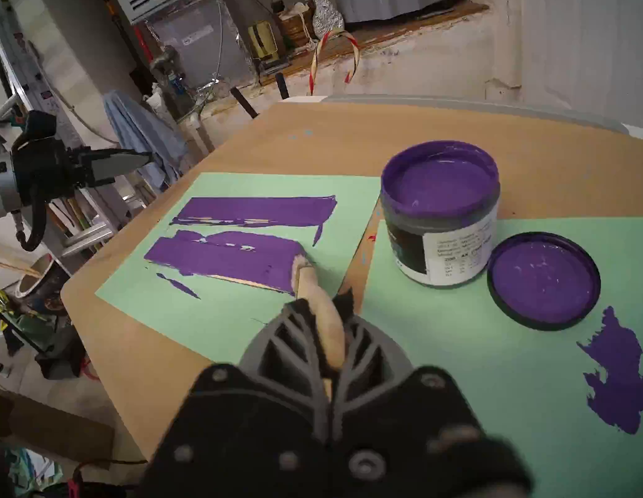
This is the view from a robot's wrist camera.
Query: Taking the paint jar near 439,214 as the closer one, how much farther is the spot at 58,43? Report lengths in cm.
Result: ~78.4 centimetres
Query: Taking the spot at 620,246 as the closer one, how much farther is the spot at 604,89? Report lengths in cm.
Result: ~63.8 centimetres
Query: Taking the spot at 575,126 as the closer one, how much farther is the spot at 114,138? Report lengths in cm.
Result: ~99.6 centimetres
Query: Can you estimate how far the paint jar near 439,214 is from the spot at 604,89? Report lengths in cm.
Result: ~125.4 centimetres
